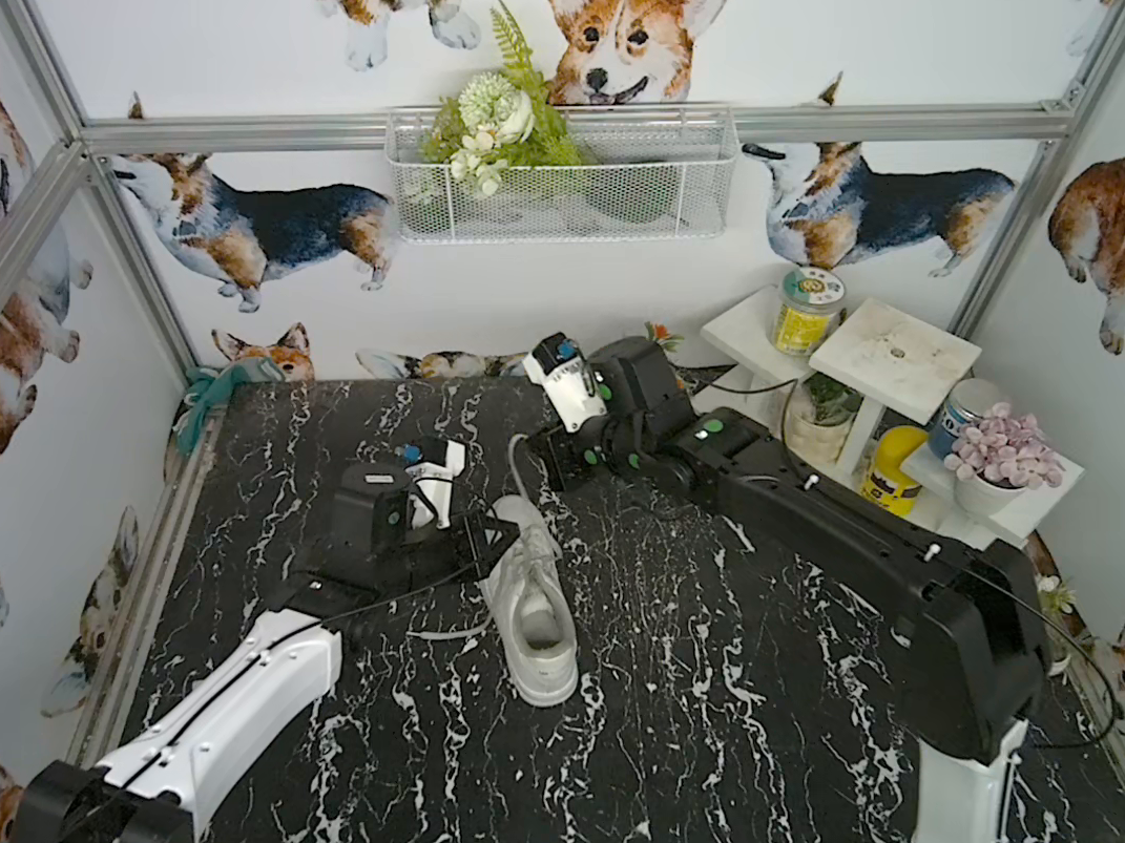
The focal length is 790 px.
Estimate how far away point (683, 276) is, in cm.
113.2
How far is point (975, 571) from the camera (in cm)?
51.1
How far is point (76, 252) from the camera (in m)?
0.941
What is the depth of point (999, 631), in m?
0.544
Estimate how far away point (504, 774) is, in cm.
85.8
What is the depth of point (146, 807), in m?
0.425
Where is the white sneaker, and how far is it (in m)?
(529, 589), 0.899 m
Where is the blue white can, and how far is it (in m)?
(967, 401), 0.872 m
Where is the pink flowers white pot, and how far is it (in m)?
(1005, 452), 0.804 m
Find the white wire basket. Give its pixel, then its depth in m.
(682, 177), 0.870 m
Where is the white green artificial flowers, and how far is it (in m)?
(502, 118), 0.790 m
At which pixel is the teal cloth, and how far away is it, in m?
(208, 386), 1.207 m
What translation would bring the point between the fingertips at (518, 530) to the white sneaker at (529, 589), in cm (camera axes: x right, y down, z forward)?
1.1, 7.5, 7.4
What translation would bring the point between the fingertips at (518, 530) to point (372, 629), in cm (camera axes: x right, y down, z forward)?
-11.3, 6.0, -18.9
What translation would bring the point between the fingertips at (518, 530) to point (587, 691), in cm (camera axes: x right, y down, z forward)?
7.8, 19.7, 9.1
